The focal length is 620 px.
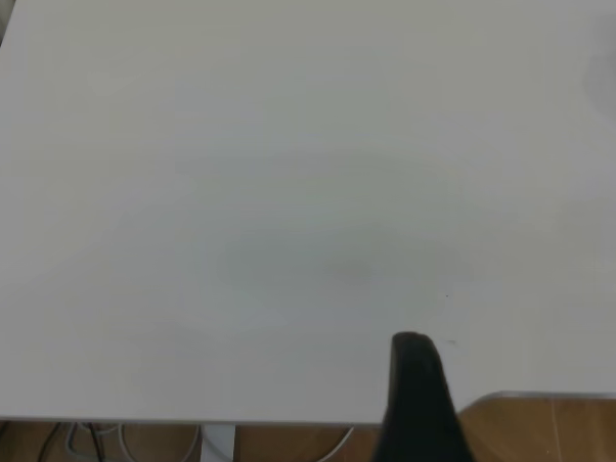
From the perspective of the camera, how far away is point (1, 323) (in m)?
0.498

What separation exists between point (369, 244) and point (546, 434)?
741 millimetres

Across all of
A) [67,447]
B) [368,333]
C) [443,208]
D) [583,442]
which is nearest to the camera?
[368,333]

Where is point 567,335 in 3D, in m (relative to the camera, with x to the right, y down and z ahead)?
(0.197, 0.080, 0.479)

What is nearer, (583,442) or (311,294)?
(311,294)

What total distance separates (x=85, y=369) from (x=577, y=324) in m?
0.377

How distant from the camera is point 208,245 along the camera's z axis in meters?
0.523

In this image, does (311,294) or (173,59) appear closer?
(311,294)

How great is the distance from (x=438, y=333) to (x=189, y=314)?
195 millimetres

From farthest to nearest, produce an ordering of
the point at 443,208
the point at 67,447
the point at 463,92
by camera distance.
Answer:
the point at 67,447 > the point at 463,92 > the point at 443,208

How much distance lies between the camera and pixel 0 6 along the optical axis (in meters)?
0.674

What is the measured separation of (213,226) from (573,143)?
12.77 inches

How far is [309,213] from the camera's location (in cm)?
53.4

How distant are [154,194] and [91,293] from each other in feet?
0.326

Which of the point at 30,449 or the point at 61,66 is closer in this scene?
the point at 61,66

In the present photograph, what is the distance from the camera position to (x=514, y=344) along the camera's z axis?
478 millimetres

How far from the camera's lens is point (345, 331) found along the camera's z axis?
487 mm

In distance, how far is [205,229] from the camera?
530mm

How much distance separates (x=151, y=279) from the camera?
511 millimetres

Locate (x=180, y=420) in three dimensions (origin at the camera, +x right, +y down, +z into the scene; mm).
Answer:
(-93, 140, 463)

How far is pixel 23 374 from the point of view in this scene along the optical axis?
0.479m

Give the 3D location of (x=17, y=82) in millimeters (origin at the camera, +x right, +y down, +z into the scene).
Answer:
(-276, -142, 605)

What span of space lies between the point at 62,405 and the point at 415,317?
273 mm
